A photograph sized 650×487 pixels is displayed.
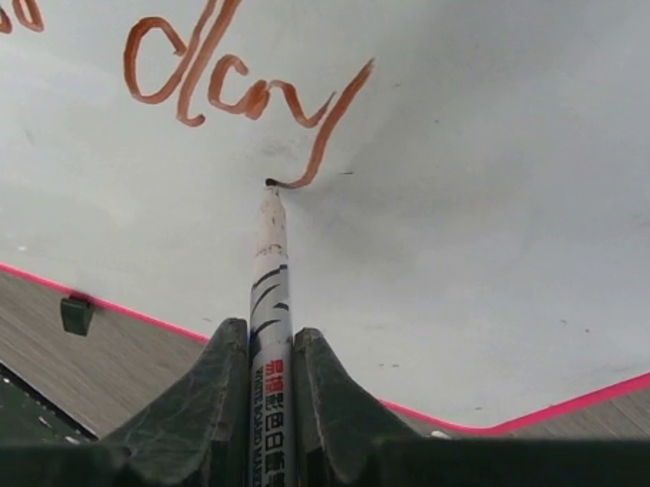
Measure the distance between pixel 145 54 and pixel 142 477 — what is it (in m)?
0.127

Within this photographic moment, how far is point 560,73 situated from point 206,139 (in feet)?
0.303

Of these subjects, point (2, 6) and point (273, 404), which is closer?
point (273, 404)

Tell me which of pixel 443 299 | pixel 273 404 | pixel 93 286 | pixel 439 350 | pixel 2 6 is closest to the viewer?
pixel 273 404

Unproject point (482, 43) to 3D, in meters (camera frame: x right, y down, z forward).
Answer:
(0.030, -0.038, 0.121)

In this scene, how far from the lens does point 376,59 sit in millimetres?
131

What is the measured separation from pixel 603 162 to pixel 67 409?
0.346 m

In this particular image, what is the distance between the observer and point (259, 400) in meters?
0.116

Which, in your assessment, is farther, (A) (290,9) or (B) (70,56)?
(B) (70,56)

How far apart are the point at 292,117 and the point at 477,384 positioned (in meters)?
0.174

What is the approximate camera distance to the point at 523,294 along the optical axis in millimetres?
198

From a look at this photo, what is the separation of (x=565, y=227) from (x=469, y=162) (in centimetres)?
3.4

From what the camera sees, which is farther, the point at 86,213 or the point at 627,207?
the point at 86,213

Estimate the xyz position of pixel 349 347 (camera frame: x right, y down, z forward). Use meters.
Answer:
(0.011, 0.047, 0.279)

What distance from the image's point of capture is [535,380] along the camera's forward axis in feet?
0.839

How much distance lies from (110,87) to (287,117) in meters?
0.049

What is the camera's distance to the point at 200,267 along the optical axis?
0.249m

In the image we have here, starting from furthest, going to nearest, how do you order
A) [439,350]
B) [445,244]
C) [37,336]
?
[37,336] > [439,350] > [445,244]

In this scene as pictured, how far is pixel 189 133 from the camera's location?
17.0 cm

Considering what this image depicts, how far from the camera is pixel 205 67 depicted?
14.6 centimetres

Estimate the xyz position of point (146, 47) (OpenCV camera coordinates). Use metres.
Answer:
(-0.042, -0.046, 0.145)

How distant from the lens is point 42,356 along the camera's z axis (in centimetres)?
36.4

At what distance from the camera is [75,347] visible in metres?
0.362
